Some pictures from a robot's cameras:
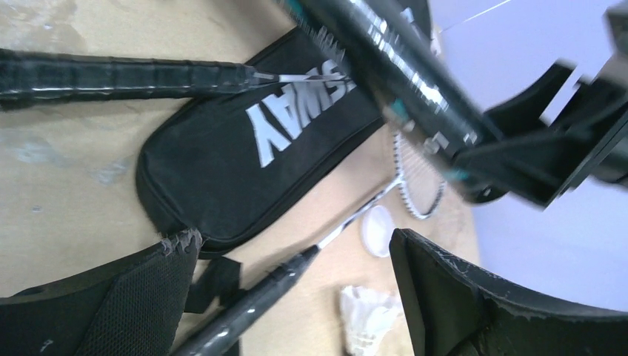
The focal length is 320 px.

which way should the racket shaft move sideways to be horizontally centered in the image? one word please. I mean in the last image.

right

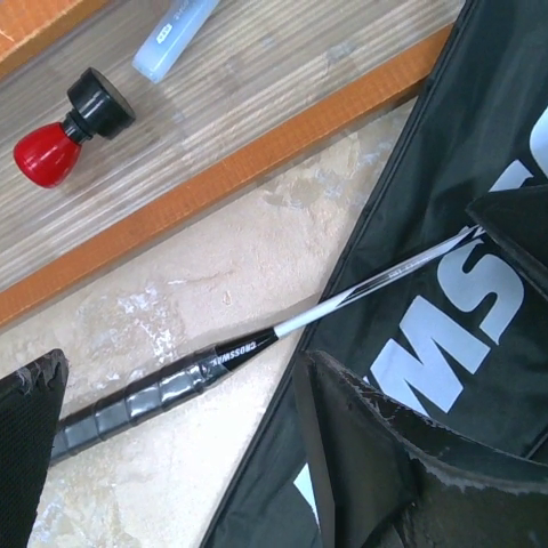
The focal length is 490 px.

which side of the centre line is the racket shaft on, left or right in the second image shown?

left

